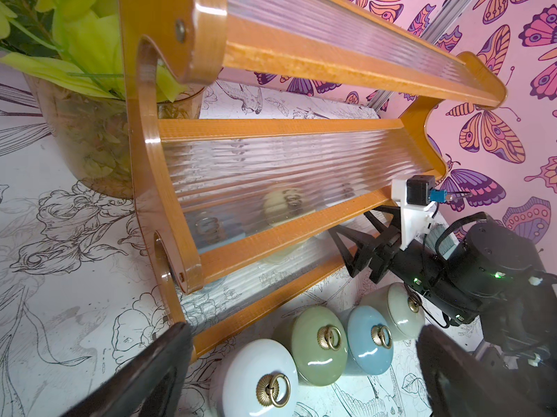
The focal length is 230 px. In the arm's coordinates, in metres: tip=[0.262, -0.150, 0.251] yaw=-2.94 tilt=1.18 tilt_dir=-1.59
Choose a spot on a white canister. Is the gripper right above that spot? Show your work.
White canister: pixel (253, 379)
Going straight down, the gripper lands at: (206, 375)
Gap right in the image ≈ 0.029 m
Gap up in the image ≈ -0.007 m
Image right, in the arm's axes = (cos(yaw), sin(yaw)) = (cos(-2.94), sin(-2.94)) = (-0.980, -0.200)
Image up, in the arm's axes = (-sin(yaw), cos(yaw)) = (0.200, -0.980)
Move = gap right × image right + gap up × image up = 0.029 × (-0.980, -0.200) + (-0.007) × (0.200, -0.980) = (-0.030, 0.001) m
Target = tip + move = (0.262, -0.150) + (-0.030, 0.001) = (0.232, -0.149) m
Distance to move = √((-0.030)² + 0.001²) = 0.030 m
Lined up (within 0.02 m)? 0.030 ≥ 0.02, so no
